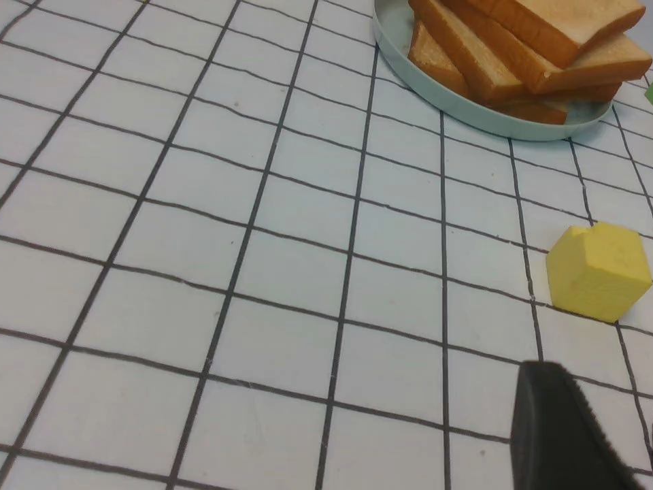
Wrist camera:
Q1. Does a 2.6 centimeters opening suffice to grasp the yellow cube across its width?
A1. No.

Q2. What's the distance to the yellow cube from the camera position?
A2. 28.8 centimeters.

